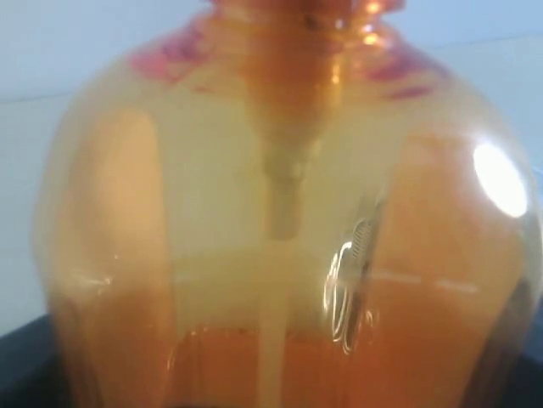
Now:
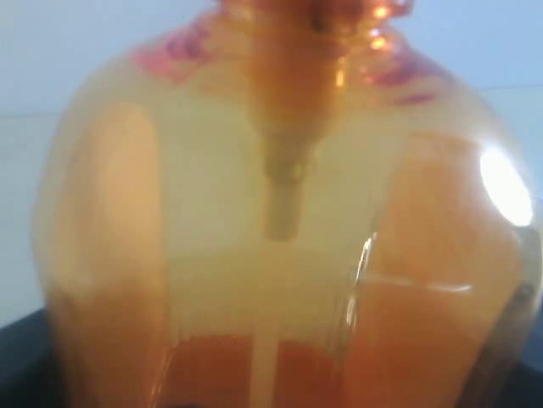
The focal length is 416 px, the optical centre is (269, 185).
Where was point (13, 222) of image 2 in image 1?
[23, 211]
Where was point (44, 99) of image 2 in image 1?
[41, 83]
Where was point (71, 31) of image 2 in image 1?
[64, 16]
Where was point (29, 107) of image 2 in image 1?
[27, 91]
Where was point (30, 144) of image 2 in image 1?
[31, 130]
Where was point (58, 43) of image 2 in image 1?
[52, 28]
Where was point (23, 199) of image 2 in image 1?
[30, 188]
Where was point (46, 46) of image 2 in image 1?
[40, 31]
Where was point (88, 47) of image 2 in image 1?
[81, 31]
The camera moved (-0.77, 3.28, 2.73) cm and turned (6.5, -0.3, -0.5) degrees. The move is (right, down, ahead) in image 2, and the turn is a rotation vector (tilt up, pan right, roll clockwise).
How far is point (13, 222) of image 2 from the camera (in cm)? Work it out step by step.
Same point in image 1: (23, 211)
Lens distortion: small
Corrected for the turn = (23, 211) rotated by (-6.5, 0.3, 0.5) degrees = (22, 257)
Disparity in y = 257 − 222 = 35 px
Pixels from centre = 257 − 185 = 72 px
Depth = (focal length × move down − pixels from centre × move ahead) ÷ disparity = (416 × 3.28 − 72 × 2.73) ÷ 35 = (1364.48 − 196.56) ÷ 35 = 1167.92 ÷ 35 = 33.4 cm
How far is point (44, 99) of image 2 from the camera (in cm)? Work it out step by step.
Same point in image 1: (41, 83)
Lens distortion: small
Corrected for the turn = (41, 83) rotated by (-6.5, 0.3, 0.5) degrees = (49, 130)
Disparity in y = 130 − 99 = 31 px
Pixels from centre = 130 − 185 = -55 px
Depth = (focal length × move down − pixels from centre × move ahead) ÷ disparity = (416 × 3.28 − (-55) × 2.73) ÷ 31 = (1364.48 − (-150.15)) ÷ 31 = 1514.63 ÷ 31 = 48.9 cm
